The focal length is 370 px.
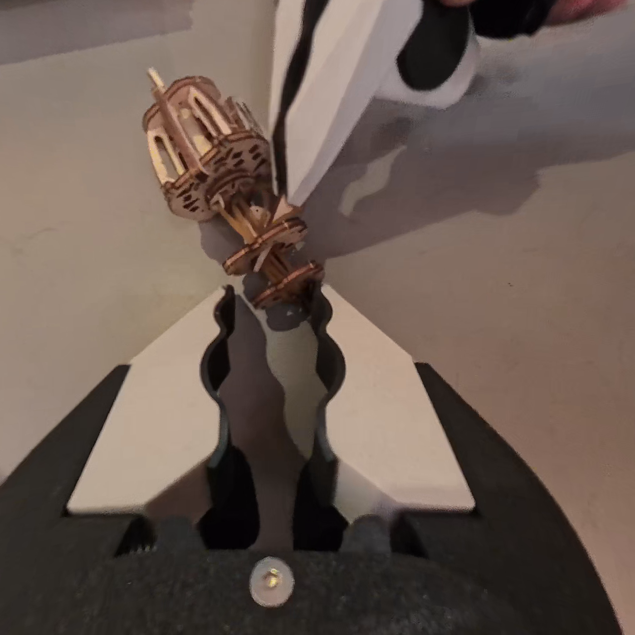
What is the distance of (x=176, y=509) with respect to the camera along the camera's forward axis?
0.203 feet

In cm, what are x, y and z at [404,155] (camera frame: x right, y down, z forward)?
(3.8, -7.4, 17.6)

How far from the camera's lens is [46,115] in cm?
17.7

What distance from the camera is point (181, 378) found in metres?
0.09

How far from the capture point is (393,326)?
15.3 cm

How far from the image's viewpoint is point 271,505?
0.13m

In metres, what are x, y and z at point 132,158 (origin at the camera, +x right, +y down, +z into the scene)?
(-0.091, -0.077, 0.171)

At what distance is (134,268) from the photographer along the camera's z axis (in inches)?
6.13

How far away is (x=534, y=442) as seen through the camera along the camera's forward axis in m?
0.14

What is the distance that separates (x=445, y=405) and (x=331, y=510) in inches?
2.82

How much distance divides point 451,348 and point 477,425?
0.07m

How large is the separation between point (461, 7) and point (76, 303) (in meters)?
0.18

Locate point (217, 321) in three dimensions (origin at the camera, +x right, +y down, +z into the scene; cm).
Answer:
(-3.1, 0.2, 10.8)

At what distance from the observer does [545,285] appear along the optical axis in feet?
0.53

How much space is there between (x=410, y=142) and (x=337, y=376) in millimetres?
132

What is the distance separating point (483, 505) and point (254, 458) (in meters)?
0.09

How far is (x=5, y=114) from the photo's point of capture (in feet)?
0.58
